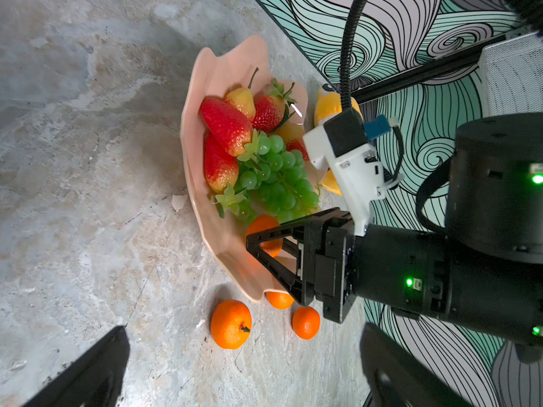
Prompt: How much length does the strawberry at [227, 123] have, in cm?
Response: 5.3 cm

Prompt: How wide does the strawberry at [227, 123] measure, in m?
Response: 0.032 m

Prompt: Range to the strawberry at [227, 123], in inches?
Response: 8.5 in

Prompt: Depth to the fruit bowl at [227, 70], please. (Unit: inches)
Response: 9.6 in

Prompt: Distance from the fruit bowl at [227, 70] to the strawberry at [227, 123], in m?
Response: 0.064 m

